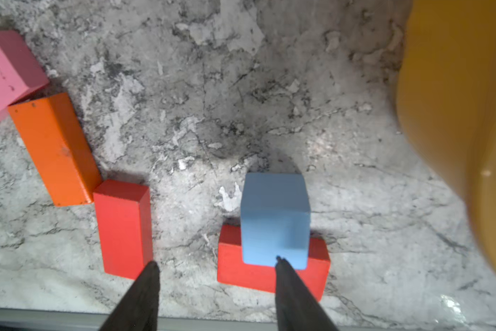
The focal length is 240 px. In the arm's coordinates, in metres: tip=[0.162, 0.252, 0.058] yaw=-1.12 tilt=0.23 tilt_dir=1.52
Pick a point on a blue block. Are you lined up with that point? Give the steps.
Blue block: pixel (275, 205)
Going straight down, the gripper lands at: (236, 204)
Offset right in the image ≈ 0.020 m
Offset up in the image ≈ 0.020 m
Image right, in the arm's axes = (cos(yaw), sin(yaw)) = (cos(-1.12), sin(-1.12)) = (0.436, -0.900)
Image up, in the arm's axes = (-sin(yaw), cos(yaw)) = (0.900, 0.436)
Move = offset right × image right + offset up × image up = 0.020 × (0.436, -0.900) + 0.020 × (0.900, 0.436) = (0.027, -0.009) m
Goal = tip + move = (0.162, 0.252) + (0.027, -0.009) = (0.189, 0.243) m
Length of the move = √(0.027² + (-0.009)²) = 0.028 m
Lined up (within 0.02 m)? 0.028 ≥ 0.02, so no
